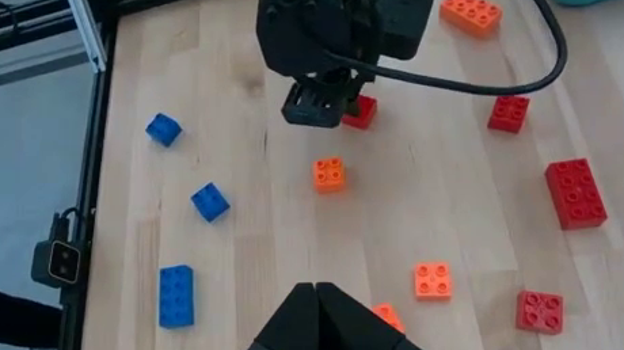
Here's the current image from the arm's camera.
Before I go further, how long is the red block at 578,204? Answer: 66 millimetres end to end.
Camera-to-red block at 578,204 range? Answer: 406 millimetres from the camera.
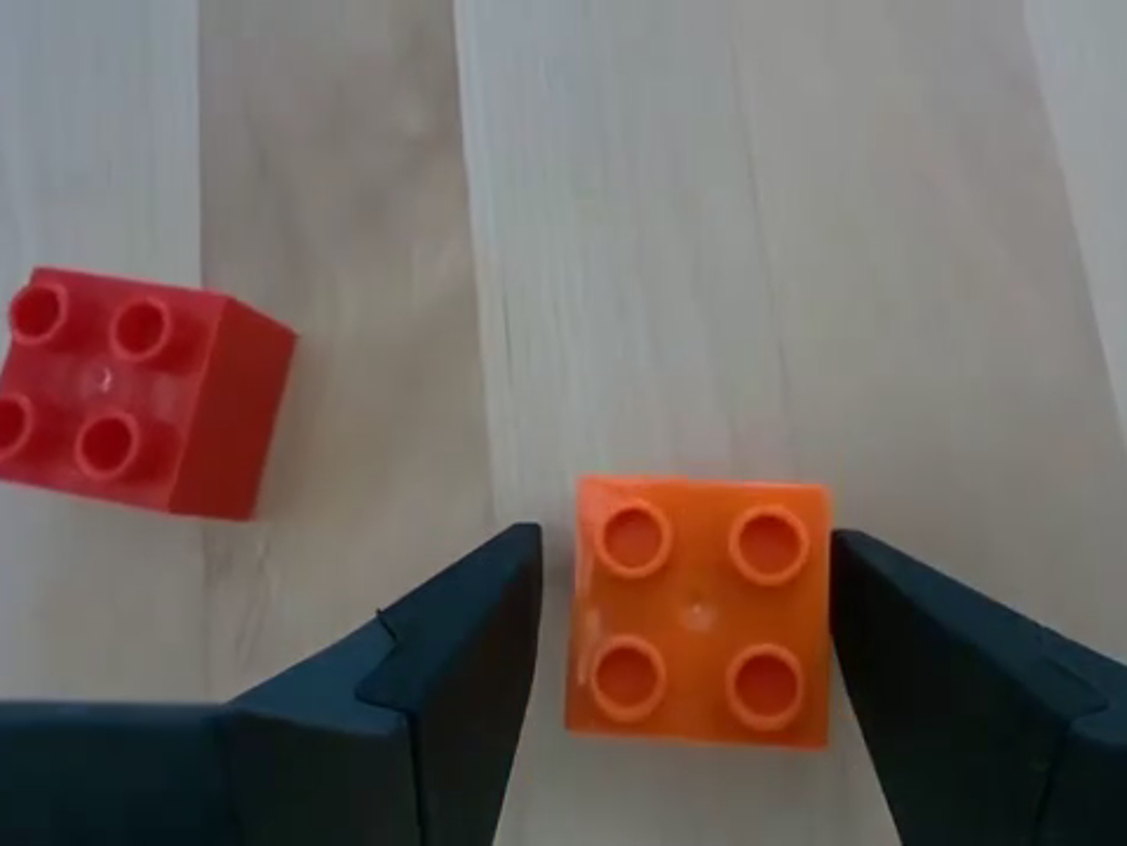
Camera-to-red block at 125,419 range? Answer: 100 millimetres from the camera.
